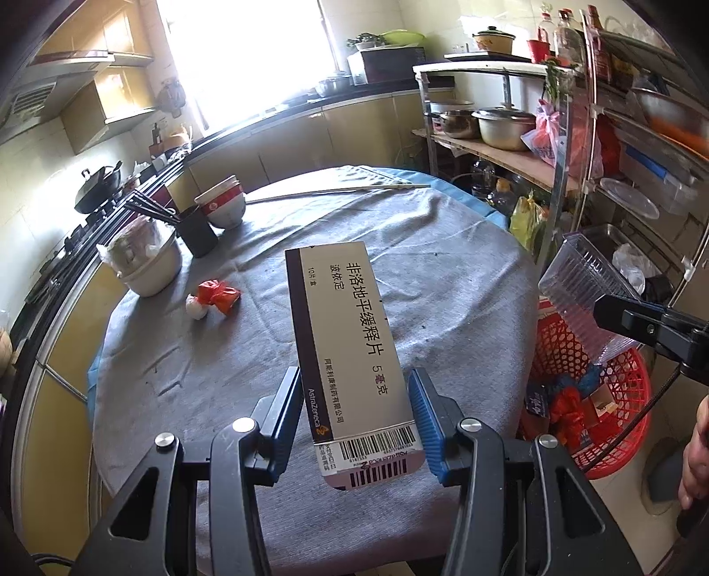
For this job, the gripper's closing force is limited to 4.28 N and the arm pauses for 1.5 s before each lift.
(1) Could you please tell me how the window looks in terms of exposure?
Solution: The window is overexposed and appears almost pure white.
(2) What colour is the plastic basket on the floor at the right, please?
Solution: Red
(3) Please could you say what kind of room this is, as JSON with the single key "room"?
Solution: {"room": "kitchen"}
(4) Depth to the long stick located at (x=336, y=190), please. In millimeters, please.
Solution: approximately 583 mm
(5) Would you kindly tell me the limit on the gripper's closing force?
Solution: The gripper's closing force is limited to 4.28 N.
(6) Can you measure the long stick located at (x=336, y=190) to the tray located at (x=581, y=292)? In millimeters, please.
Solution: approximately 558 mm
